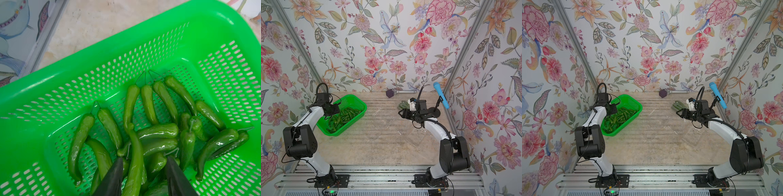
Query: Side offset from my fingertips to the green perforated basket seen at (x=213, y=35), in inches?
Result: Right 4.2 in
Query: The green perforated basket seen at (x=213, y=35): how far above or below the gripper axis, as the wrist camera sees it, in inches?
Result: Up 3.6 in
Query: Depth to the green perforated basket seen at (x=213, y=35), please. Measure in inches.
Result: 7.0 in
